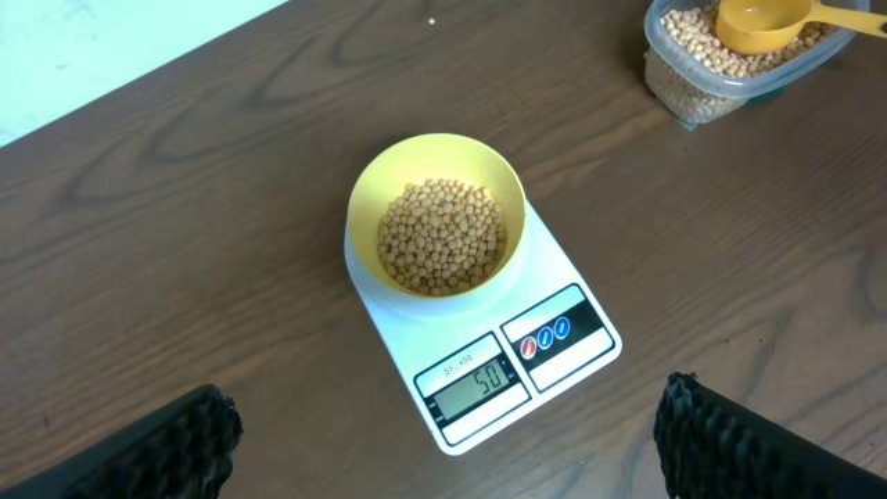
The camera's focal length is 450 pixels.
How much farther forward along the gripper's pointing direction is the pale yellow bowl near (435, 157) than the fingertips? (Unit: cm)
26.0 centimeters

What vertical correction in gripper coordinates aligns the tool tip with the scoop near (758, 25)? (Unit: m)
up: 0.077 meters

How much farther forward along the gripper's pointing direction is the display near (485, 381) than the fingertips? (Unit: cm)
17.7 centimeters

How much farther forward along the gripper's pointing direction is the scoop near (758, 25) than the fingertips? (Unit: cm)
33.3 centimeters

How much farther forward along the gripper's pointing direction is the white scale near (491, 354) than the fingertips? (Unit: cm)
19.0 centimeters

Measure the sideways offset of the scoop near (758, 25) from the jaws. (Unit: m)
right: 0.251 meters

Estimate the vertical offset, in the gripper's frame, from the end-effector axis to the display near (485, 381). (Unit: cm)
down: 15.4 centimeters

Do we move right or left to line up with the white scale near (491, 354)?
right

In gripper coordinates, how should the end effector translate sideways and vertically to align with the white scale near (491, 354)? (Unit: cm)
right: 3.2 centimeters, down: 13.9 centimeters

